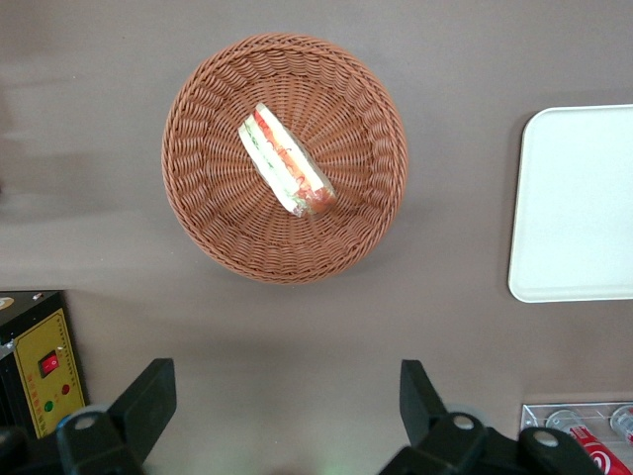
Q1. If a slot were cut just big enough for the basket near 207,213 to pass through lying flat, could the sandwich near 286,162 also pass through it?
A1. Yes

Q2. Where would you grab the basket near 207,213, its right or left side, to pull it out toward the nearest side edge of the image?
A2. Left

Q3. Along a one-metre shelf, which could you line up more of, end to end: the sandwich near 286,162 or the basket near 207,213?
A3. The sandwich

